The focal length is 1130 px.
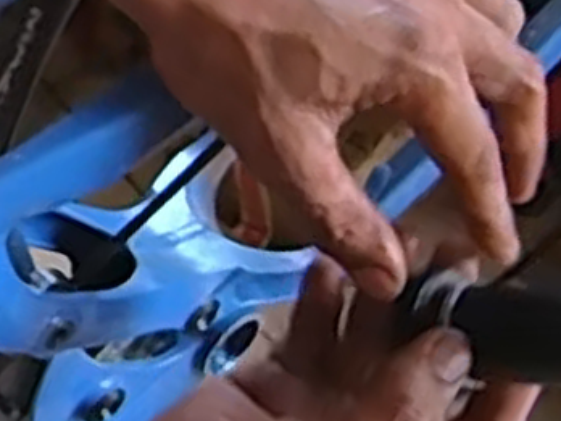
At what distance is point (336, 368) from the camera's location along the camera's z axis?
0.407 meters

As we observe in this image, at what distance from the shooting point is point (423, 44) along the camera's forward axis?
33.5 centimetres

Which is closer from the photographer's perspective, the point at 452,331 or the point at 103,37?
the point at 452,331

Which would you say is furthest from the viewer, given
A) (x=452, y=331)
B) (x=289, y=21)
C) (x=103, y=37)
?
(x=103, y=37)

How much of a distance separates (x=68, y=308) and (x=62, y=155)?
3.18 inches

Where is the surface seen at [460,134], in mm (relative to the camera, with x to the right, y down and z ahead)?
(55, -23, 353)

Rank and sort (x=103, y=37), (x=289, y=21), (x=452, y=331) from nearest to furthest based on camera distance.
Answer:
(x=289, y=21) → (x=452, y=331) → (x=103, y=37)

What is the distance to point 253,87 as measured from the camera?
33.3 centimetres

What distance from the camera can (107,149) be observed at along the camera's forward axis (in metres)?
0.350

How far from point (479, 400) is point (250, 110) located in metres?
0.132

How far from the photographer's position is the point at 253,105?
1.102 feet

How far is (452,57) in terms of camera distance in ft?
1.125

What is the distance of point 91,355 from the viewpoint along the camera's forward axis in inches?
19.32

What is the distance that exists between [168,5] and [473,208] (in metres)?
0.121

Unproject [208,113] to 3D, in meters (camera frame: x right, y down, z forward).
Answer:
(-0.022, -0.030, 0.345)

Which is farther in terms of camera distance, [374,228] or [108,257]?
[108,257]

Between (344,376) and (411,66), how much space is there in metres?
0.124

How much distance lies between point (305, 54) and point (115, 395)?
0.236 m

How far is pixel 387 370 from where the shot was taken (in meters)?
0.354

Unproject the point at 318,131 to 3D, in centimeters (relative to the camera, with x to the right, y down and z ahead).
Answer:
(1.1, -2.4, 34.1)

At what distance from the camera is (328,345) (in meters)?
0.407

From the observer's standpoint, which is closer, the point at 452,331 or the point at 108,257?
the point at 452,331

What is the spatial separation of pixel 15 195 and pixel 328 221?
0.097 meters
